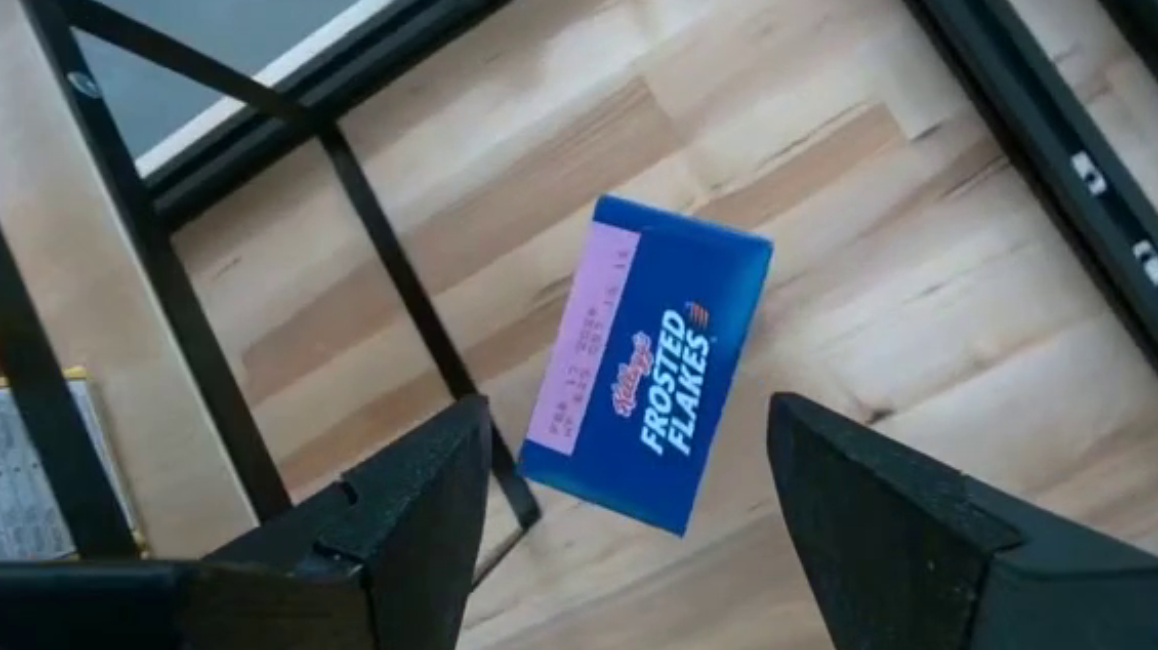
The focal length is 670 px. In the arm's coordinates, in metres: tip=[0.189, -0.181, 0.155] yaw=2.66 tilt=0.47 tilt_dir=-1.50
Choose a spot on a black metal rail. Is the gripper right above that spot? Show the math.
Black metal rail: at (1156, 288)
Going straight down, the gripper lands at: (672, 394)
Offset right in the image: about 0.152 m
Offset up in the image: about 0.029 m
Image right, in the arm's axes = (cos(yaw), sin(yaw)) = (cos(2.66), sin(2.66)) = (-0.886, 0.463)
Image up, in the arm's axes = (-sin(yaw), cos(yaw)) = (-0.463, -0.886)
Move = offset right * image right + offset up * image up = 0.152 * (-0.886, 0.463) + 0.029 * (-0.463, -0.886) = (-0.148, 0.045) m
New position = tip + move = (0.189, -0.181) + (-0.148, 0.045) = (0.041, -0.136) m
Length of the move = sqrt((-0.148)^2 + 0.045^2) = 0.155 m
Lined up (within 0.02 m)? 0.155 >= 0.02, so no
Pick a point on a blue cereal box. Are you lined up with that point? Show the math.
Blue cereal box: at (673, 271)
Going straight down, the gripper lands at: (672, 394)
Offset right in the image: about 0.000 m
Offset up in the image: about 0.028 m
Image right, in the arm's axes = (cos(yaw), sin(yaw)) = (cos(2.66), sin(2.66)) = (-0.886, 0.463)
Image up, in the arm's axes = (-sin(yaw), cos(yaw)) = (-0.463, -0.886)
Move = offset right * image right + offset up * image up = 0.000 * (-0.886, 0.463) + 0.028 * (-0.463, -0.886) = (-0.013, -0.025) m
New position = tip + move = (0.189, -0.181) + (-0.013, -0.025) = (0.176, -0.206) m
Length of the move = sqrt((-0.013)^2 + (-0.025)^2) = 0.028 m
Lined up (within 0.02 m)? 0.028 >= 0.02, so no
